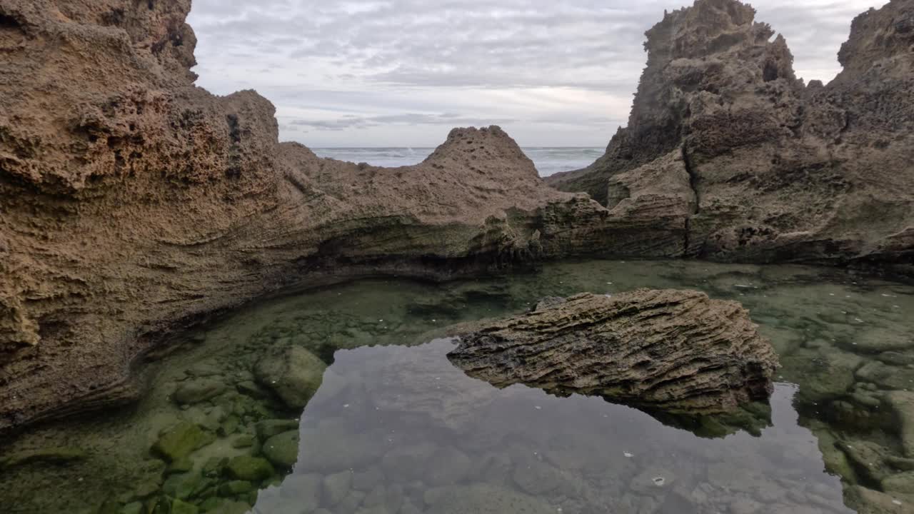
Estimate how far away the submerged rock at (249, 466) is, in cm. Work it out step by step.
Edges: (226, 465), (273, 471)
Real size ≈ 31.9 cm
Size in pixels = √((273 − 226)² + (471 − 465)²) = 47 px
Focal length ≈ 540 px
Depth = focal length × real size ÷ size in pixels = 540 × 31.9 ÷ 47 = 366.5 cm
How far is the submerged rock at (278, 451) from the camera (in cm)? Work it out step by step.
Edges: (286, 431), (286, 468)
Real size ≈ 26.6 cm
Size in pixels = 468 − 431 = 37 px
Depth = focal length × real size ÷ size in pixels = 540 × 26.6 ÷ 37 = 388.2 cm
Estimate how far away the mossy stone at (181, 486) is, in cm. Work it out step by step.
Edges: (161, 488), (205, 482)
Real size ≈ 28.4 cm
Size in pixels = √((205 − 161)² + (488 − 482)²) = 44 px
Depth = focal length × real size ÷ size in pixels = 540 × 28.4 ÷ 44 = 348.5 cm
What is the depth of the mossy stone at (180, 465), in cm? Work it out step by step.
Edges: (167, 470), (193, 461)
Real size ≈ 18.2 cm
Size in pixels = √((193 − 167)² + (470 − 461)²) = 28 px
Depth = focal length × real size ÷ size in pixels = 540 × 18.2 ÷ 28 = 351.0 cm
